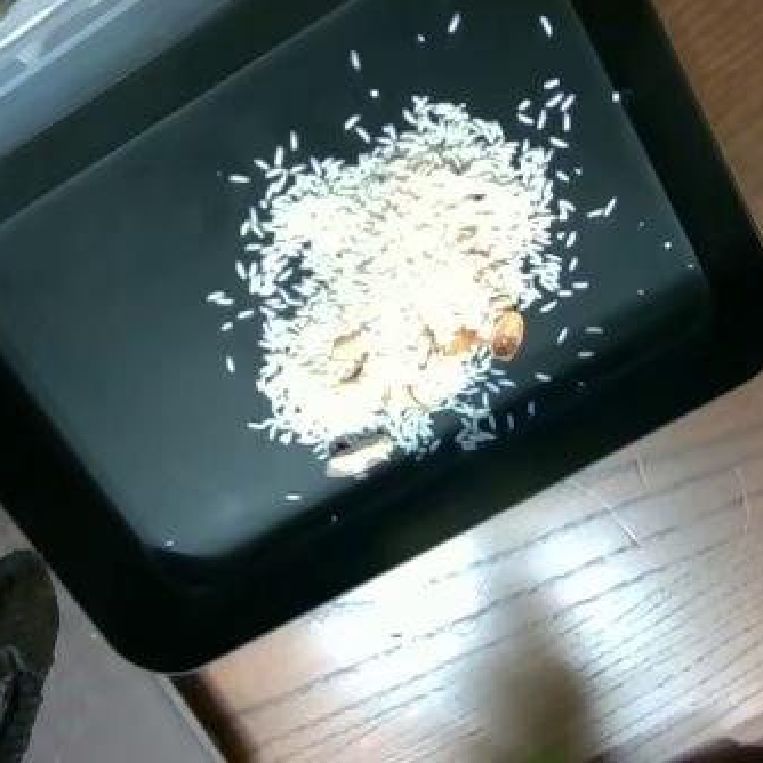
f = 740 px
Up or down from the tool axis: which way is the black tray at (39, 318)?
down
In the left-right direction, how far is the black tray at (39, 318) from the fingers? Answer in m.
0.143 m to the left
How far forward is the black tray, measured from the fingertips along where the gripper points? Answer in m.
roughly 0.188 m
